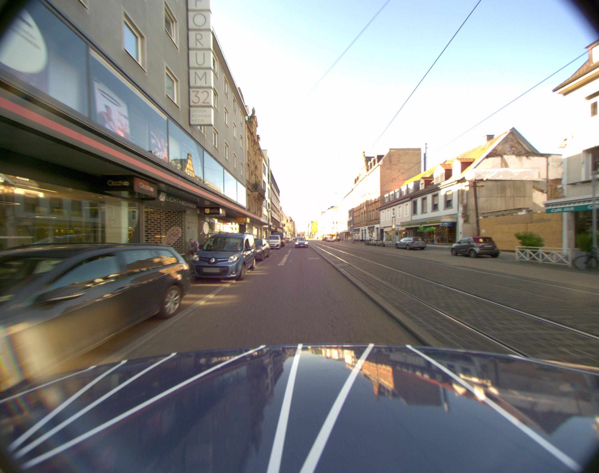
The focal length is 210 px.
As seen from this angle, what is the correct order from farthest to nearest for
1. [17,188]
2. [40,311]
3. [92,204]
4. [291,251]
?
[291,251], [92,204], [17,188], [40,311]

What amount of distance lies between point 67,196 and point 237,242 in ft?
18.1

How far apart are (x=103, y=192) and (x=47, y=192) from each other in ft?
5.28

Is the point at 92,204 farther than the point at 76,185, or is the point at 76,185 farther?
the point at 92,204

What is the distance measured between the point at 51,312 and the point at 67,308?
108 mm

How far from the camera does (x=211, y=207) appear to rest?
13151 millimetres

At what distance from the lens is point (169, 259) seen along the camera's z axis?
14.6ft

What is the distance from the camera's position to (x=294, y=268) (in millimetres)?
11062

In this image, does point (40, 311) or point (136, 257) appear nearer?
point (40, 311)

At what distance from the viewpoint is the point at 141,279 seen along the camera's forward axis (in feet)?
12.7

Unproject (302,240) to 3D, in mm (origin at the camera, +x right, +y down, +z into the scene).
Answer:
(349, 291, 32966)

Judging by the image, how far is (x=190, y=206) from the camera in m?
11.2

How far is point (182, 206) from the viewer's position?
1051cm

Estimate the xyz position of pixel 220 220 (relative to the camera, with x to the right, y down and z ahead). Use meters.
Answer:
(-6.58, -1.46, 17.17)

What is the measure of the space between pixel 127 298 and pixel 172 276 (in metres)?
1.23

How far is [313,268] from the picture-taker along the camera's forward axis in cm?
1120

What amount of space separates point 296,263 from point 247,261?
5.01 m

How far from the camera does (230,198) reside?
17.9 meters

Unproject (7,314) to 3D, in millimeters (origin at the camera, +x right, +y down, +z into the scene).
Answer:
(-2661, 688, 1907)

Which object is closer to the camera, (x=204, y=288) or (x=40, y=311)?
(x=40, y=311)

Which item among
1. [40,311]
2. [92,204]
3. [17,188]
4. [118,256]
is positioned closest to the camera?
[40,311]

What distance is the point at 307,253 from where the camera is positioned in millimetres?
20796

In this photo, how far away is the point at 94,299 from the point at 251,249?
21.5 feet
